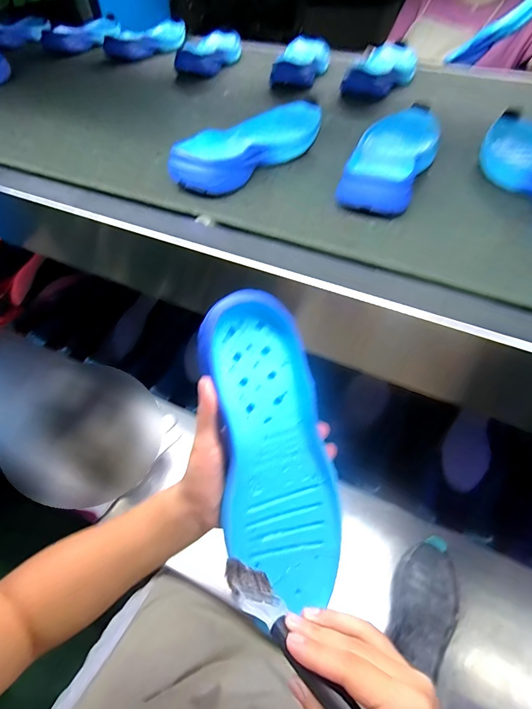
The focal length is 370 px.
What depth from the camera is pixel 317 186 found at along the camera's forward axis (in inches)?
18.73

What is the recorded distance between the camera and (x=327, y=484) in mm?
301

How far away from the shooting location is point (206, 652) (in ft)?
1.559

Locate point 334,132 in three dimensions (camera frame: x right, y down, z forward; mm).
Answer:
(107, -347, 577)

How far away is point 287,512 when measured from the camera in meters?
0.298

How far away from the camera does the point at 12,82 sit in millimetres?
680

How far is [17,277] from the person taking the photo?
94.5 centimetres

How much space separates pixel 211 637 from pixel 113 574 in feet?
0.920

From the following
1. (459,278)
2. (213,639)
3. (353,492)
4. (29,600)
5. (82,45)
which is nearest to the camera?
(29,600)

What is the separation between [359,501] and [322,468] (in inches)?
13.87

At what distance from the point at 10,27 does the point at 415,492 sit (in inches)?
51.49

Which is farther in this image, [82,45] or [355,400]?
[82,45]

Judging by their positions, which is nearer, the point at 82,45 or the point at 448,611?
the point at 448,611

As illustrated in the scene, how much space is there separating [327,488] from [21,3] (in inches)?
49.09

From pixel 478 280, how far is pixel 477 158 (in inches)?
9.90

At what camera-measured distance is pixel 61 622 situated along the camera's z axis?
0.291 meters

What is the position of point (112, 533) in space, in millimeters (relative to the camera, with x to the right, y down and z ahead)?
(-124, 146, 297)

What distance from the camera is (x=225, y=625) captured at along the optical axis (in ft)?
1.629

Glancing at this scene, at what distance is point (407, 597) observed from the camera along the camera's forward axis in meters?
0.510

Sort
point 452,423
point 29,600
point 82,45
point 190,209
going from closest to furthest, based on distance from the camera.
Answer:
point 29,600 → point 190,209 → point 452,423 → point 82,45

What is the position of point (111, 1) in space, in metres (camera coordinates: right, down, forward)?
(-0.423, -0.965, 1.007)

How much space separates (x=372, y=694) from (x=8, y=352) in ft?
3.000
